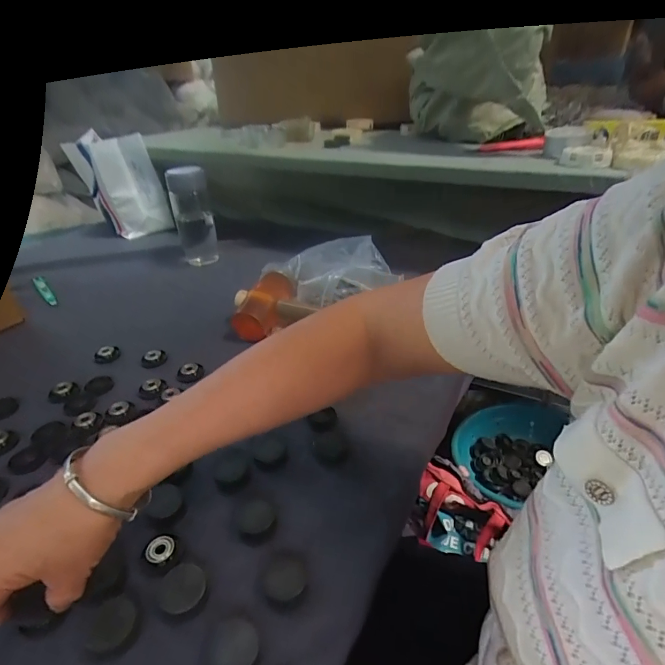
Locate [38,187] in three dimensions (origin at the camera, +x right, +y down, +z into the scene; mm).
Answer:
(-1465, -722, 2082)

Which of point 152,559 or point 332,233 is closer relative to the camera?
point 152,559

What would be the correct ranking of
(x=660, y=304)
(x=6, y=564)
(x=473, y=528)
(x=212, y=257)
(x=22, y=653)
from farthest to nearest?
1. (x=212, y=257)
2. (x=473, y=528)
3. (x=22, y=653)
4. (x=6, y=564)
5. (x=660, y=304)

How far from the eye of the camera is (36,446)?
1.425ft

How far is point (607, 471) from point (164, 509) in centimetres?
33.3

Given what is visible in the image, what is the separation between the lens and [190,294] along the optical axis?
2.792 ft

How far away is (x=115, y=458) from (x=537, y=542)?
26.4 cm

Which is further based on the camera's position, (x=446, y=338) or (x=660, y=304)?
(x=446, y=338)

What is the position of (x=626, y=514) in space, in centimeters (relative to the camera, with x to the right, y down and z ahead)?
(12.9, 8.0, 18.3)

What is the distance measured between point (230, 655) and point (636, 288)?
1.044 feet

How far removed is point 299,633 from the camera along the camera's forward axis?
290mm

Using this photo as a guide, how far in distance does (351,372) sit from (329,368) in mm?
18

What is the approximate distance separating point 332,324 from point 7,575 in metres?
0.253

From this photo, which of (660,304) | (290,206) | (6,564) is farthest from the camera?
(290,206)

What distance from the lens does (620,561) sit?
17.1cm

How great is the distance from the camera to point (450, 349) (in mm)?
266

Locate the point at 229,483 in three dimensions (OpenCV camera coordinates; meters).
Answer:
(-0.096, 0.140, 0.387)

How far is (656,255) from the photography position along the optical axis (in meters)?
0.177

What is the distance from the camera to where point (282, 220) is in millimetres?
1051

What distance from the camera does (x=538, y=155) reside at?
2.383 ft

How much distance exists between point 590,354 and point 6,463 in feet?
1.707

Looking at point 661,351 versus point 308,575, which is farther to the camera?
point 308,575

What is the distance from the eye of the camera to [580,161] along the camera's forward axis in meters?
0.611
